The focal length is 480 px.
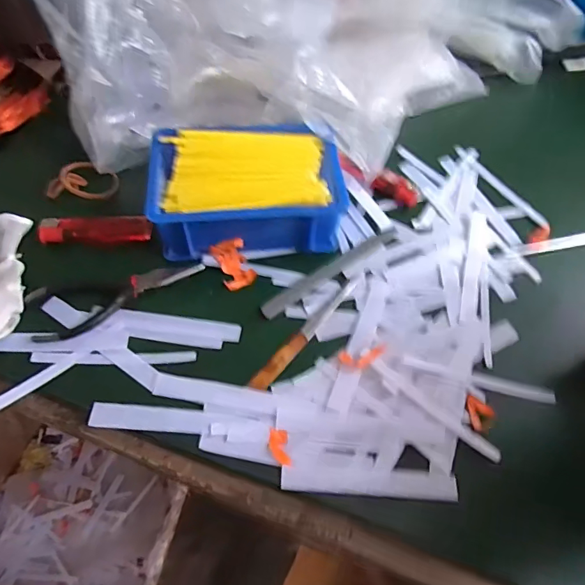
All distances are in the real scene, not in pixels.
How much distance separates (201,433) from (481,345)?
0.686ft

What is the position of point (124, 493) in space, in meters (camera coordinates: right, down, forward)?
(-0.309, 0.369, 0.871)

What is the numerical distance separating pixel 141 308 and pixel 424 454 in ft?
0.74

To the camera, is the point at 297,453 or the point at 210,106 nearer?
the point at 297,453

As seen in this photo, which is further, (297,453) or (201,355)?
(201,355)

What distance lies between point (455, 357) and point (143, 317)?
0.23 m

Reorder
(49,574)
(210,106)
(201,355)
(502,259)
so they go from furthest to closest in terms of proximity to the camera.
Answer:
(49,574) → (210,106) → (502,259) → (201,355)

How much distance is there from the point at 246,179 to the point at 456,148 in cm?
22.2

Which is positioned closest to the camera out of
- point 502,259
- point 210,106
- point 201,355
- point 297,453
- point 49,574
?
point 297,453

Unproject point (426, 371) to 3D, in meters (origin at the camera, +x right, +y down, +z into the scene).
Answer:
(0.095, 0.056, 0.335)

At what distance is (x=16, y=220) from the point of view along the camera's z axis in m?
0.35

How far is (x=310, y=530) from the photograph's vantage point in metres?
0.29

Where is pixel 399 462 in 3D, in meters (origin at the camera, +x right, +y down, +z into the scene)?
(0.068, 0.108, 0.304)

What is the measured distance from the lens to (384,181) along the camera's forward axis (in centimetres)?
41.7

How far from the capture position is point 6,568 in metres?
0.79

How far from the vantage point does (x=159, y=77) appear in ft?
1.34

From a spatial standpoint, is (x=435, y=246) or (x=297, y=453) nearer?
(x=297, y=453)

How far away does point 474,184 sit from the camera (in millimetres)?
434

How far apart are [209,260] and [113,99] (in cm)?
15.7

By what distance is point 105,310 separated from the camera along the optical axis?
1.148 feet

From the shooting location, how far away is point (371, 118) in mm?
433

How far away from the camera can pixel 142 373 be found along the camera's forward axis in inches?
12.90

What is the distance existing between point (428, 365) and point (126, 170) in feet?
1.02
